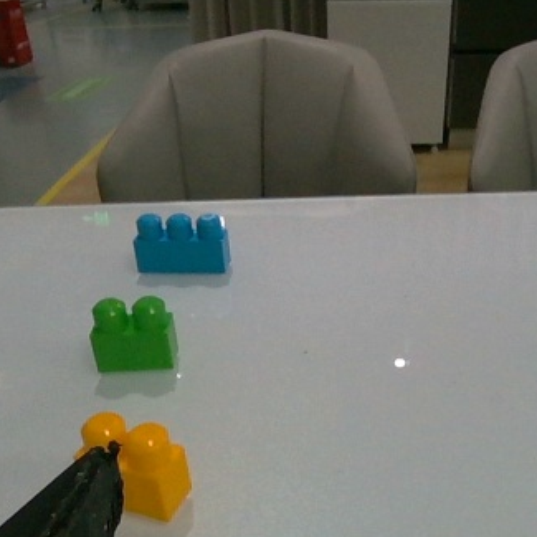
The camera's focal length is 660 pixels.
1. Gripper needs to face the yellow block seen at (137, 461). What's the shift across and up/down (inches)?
4.4 in to the left, then 8.5 in down
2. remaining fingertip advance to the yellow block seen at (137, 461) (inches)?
roughly 8.6 in
